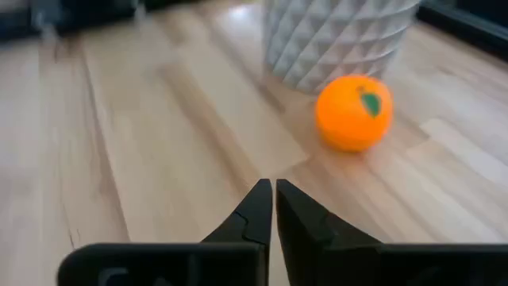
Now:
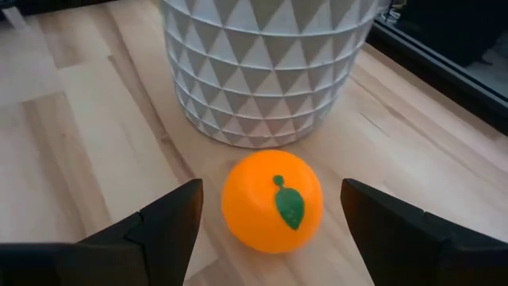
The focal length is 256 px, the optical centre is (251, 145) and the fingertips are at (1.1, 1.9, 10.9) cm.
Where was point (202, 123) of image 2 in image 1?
[290, 73]
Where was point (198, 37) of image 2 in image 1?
out of view
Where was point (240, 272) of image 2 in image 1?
[326, 165]
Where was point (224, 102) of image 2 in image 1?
[311, 51]
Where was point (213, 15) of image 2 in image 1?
out of view
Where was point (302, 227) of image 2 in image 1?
[379, 117]
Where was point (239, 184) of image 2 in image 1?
[330, 98]
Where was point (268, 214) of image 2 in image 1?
[355, 108]
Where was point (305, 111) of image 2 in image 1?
[372, 56]
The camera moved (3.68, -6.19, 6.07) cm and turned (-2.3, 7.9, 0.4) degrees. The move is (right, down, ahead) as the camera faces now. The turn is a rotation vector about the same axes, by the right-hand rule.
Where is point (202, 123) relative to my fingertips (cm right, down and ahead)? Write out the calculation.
Same point in image 1: (290, 73)
Lens distortion: small
Without the rotation = (290, 73) rotated by (2.3, -7.9, -0.4) degrees = (254, 62)
Disparity in y = 62 - 123 = -61 px
Pixels from centre = 62 - 145 = -83 px
Depth = (focal length * move down - pixels from centre * move ahead) / disparity = (256 * (-6.19) - (-83) * 6.07) / (-61) = (-1584.64 - (-503.81)) / (-61) = -1080.83 / (-61) = 17.7 cm
Right of the camera = (x - centre x) * depth / focal length = (202 - 251) * 17.7 / 256 = -3.4 cm
Down from the camera = (y - centre y) * depth / focal length = (123 - 145) * 17.7 / 256 = -1.5 cm
Offset = (right, down, depth) - fingertips = (-3.4, -1.5, 17.7) - (1.1, 1.9, 10.9) = (-4.5, -3.4, 6.8) cm
If I closed now, would that point be between the fingertips? no
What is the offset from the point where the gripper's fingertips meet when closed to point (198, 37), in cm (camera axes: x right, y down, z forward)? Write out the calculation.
Same point in image 1: out of view, so can't triangulate
Depth by eye ≈ 12.6 cm
Right of the camera = (x - centre x) * depth / focal length = (198 - 251) * 12.6 / 256 = -2.6 cm
Down from the camera = (y - centre y) * depth / focal length = (37 - 145) * 12.6 / 256 = -5.3 cm
Offset = (right, down, depth) - fingertips = (-2.6, -5.3, 12.6) - (1.1, 1.9, 10.9) = (-3.7, -7.2, 1.7) cm
If I closed now, would that point be between the fingertips? no
